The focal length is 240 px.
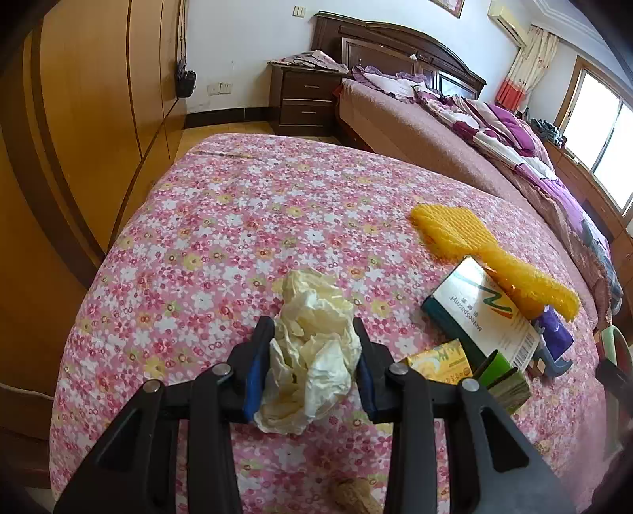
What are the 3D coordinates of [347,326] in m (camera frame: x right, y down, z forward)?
(0.012, 0.024, 0.085)

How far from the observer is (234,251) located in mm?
153

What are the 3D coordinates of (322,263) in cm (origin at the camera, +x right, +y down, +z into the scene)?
(0.6, 0.1, 15.7)

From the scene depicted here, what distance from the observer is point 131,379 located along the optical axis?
88mm

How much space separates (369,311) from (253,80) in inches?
74.43

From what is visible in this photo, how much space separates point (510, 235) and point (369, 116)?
1.207 metres

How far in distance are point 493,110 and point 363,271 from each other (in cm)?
178.5

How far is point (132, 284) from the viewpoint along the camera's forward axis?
0.122 meters

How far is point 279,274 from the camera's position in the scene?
0.147m

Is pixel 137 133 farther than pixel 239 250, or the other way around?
pixel 137 133

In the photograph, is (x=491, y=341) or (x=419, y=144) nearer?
(x=491, y=341)

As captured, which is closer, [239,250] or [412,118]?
[239,250]

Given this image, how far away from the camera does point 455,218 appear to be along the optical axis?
201 millimetres

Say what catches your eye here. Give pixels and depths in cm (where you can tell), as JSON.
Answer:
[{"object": "white-and-teal medicine box", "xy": [481, 312], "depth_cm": 12.4}, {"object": "nightstand", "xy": [307, 99], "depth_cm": 134.7}, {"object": "floral tablecloth", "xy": [245, 222], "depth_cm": 17.1}, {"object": "wooden wardrobe", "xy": [79, 119]}, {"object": "purple wrapper", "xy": [556, 332]}, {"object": "yellow packet", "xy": [439, 360], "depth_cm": 10.8}]

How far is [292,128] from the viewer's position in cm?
149.3

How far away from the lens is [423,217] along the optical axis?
0.635 feet

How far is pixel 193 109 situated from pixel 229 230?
1866 mm

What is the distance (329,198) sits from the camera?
0.668 feet
